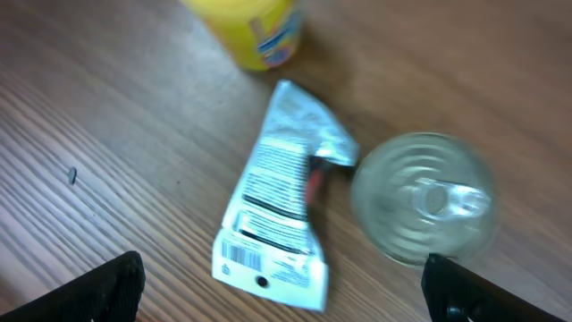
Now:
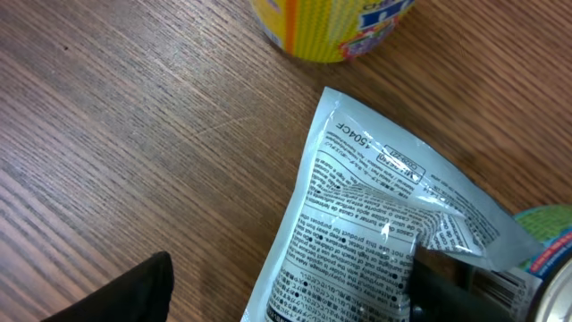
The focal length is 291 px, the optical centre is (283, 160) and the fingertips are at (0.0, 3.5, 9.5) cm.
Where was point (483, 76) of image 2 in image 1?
[355, 71]
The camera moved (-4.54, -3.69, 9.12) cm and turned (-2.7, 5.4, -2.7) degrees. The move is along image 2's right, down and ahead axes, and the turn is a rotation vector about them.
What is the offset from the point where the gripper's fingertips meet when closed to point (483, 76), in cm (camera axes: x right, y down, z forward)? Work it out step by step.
Match in image 1: (355, 71)
Lens distortion: small
Without the rotation = (355, 71) rotated by (2.7, -5.4, 2.7) degrees = (332, 61)
Disparity in x = 332 − 483 = -151 px
Pixels from centre = 332 − 283 = 49 px
Depth = (focal length × move right − pixels from centre × move ahead) ÷ disparity = (291 × (-4.54) − 49 × 9.12) ÷ (-151) = (-1321.14 − 446.88) ÷ (-151) = -1768.02 ÷ (-151) = 11.7 cm
Right of the camera ≈ 8.2 cm
Down from the camera ≈ -3.4 cm
From the fingertips = (right, down, depth) − fingertips = (8.2, -3.4, 11.7) − (0.0, 3.5, 9.5) = (8.2, -6.9, 2.2) cm
Is that point where the fingertips would close? no
